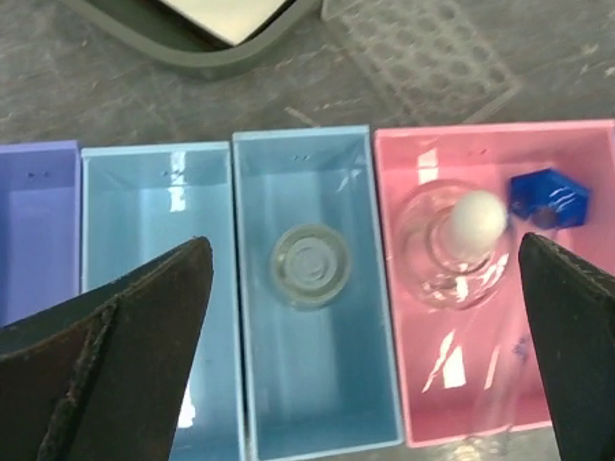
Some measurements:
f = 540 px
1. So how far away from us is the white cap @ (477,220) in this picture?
The white cap @ (477,220) sits 25.5 centimetres from the camera.
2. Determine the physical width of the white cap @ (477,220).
To grasp the white cap @ (477,220), the gripper must open about 2.6 centimetres.
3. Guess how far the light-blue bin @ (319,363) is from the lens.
The light-blue bin @ (319,363) has a depth from the camera of 33.4 centimetres.
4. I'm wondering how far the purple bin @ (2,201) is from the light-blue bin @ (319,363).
A string stretched from the light-blue bin @ (319,363) to the purple bin @ (2,201) would measure 21.9 centimetres.
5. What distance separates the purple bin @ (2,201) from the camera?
The range from the camera to the purple bin @ (2,201) is 32.4 centimetres.
